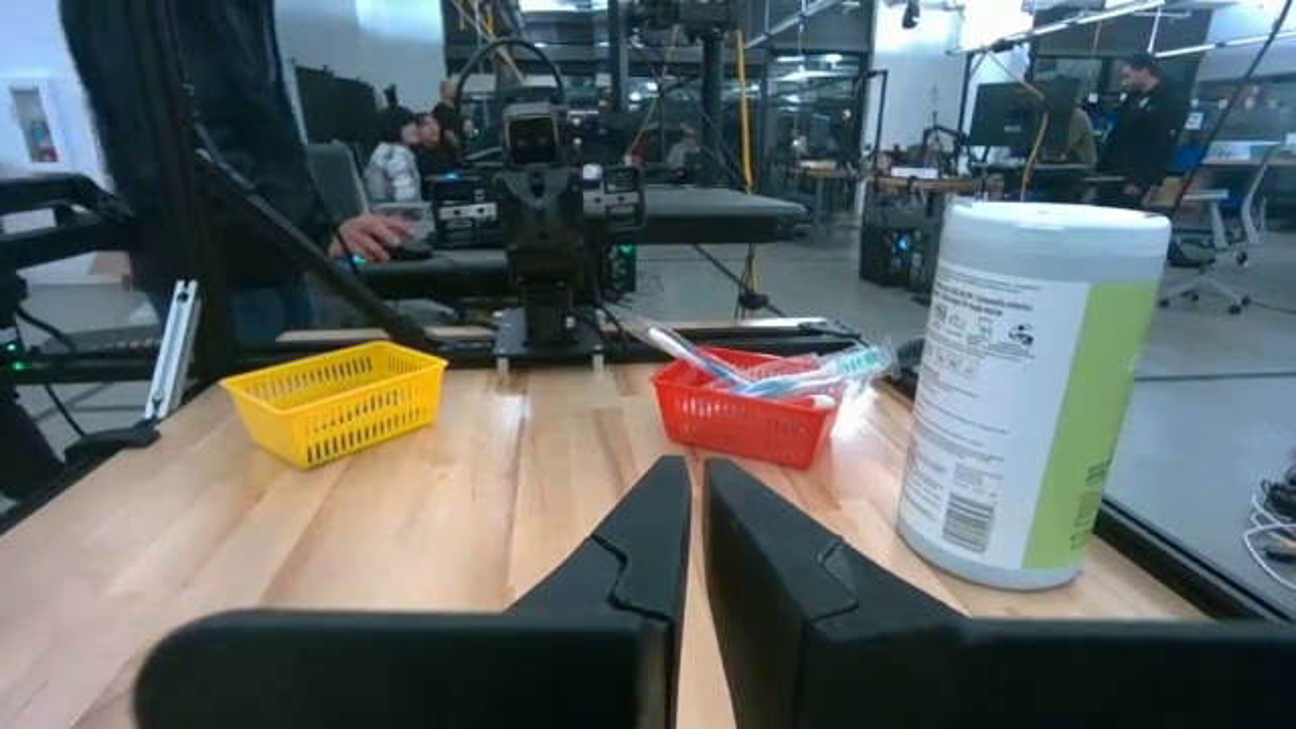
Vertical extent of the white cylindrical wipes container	21.2 cm
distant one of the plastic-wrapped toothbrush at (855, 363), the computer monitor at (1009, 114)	The computer monitor
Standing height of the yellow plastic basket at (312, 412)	5.5 cm
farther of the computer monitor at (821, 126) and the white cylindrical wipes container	The computer monitor
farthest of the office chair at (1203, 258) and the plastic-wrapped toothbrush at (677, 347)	The office chair
